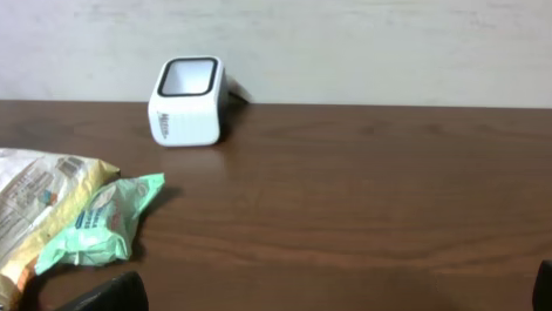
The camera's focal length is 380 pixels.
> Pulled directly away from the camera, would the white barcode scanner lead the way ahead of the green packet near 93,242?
Yes.
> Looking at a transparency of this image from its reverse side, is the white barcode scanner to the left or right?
Right.
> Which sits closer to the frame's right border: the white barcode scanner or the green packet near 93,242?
The white barcode scanner.
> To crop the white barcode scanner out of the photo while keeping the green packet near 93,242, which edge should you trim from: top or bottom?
Top.
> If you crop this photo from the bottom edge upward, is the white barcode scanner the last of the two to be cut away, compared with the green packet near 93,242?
Yes.
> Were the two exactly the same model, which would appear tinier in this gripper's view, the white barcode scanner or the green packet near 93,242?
The white barcode scanner.
